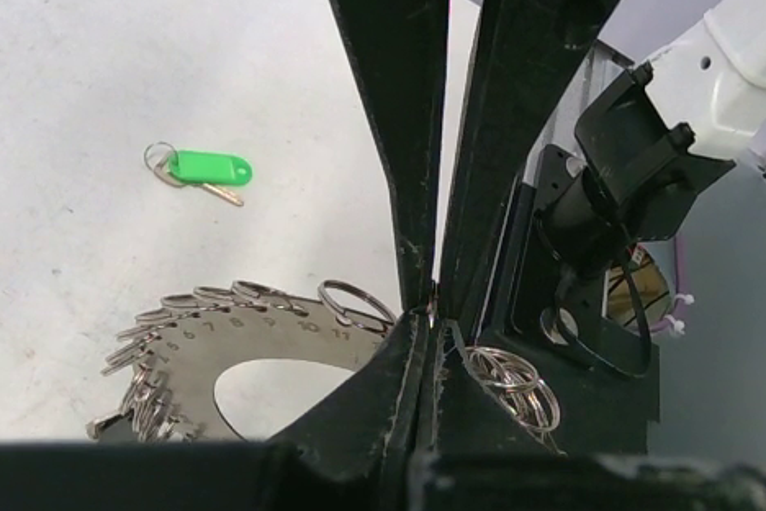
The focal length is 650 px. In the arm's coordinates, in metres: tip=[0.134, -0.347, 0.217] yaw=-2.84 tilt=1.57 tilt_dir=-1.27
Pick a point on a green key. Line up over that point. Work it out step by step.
Green key: pixel (190, 166)
Where the gripper would land: (430, 330)
Gap right in the image ≈ -0.078 m
Gap up in the image ≈ 0.196 m
Image right, in the arm's axes = (cos(yaw), sin(yaw)) = (cos(-2.84), sin(-2.84)) = (-0.955, -0.297)
Image up, in the arm's axes = (-sin(yaw), cos(yaw)) = (0.297, -0.955)
Move = gap right * image right + gap up * image up = -0.078 * (-0.955, -0.297) + 0.196 * (0.297, -0.955) = (0.133, -0.164) m
Goal = tip + move = (0.134, -0.347) + (0.133, -0.164) = (0.267, -0.511) m
Distance to move = sqrt(0.133^2 + (-0.164)^2) = 0.211 m
Lined up before the move (within 0.02 m)? 0.211 >= 0.02, so no
